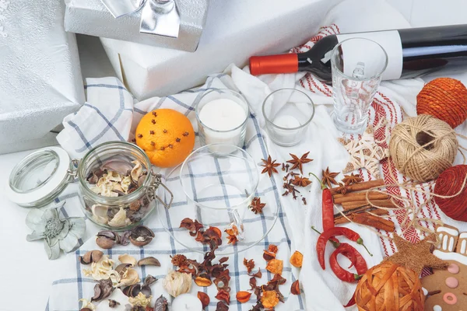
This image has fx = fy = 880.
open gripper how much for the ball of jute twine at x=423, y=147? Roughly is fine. 3 inches
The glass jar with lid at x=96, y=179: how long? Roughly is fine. 8 inches
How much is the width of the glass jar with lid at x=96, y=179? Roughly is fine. 4 inches
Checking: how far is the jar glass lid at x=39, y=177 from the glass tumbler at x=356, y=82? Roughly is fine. 17 inches
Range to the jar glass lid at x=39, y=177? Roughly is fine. 44 inches
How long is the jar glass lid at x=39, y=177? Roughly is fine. 4 inches
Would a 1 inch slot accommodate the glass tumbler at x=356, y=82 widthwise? no
